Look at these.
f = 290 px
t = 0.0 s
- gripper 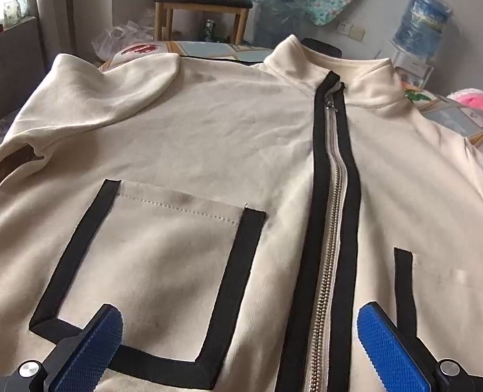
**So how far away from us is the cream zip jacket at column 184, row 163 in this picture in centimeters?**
approximately 23.2cm

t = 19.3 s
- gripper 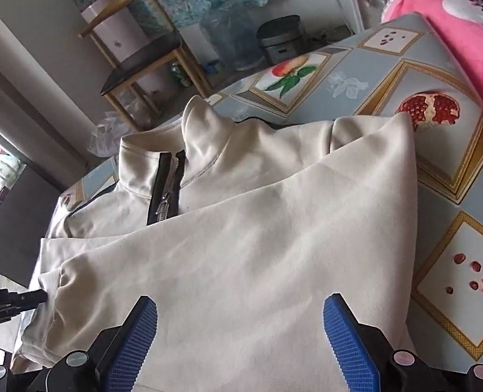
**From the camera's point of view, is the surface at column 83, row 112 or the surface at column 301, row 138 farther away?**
the surface at column 83, row 112

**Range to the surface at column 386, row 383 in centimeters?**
approximately 6.0cm

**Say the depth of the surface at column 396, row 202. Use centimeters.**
approximately 16.8cm

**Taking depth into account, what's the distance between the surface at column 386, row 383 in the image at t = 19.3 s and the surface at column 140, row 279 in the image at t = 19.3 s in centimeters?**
approximately 24.3cm

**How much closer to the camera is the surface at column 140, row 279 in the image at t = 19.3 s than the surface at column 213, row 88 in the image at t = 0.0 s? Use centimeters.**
6.5cm

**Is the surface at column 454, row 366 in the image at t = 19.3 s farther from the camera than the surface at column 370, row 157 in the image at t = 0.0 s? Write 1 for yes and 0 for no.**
0

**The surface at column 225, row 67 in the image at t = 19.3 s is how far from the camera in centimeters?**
approximately 161.0cm

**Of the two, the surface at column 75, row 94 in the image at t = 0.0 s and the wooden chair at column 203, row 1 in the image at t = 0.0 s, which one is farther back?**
the wooden chair at column 203, row 1 in the image at t = 0.0 s

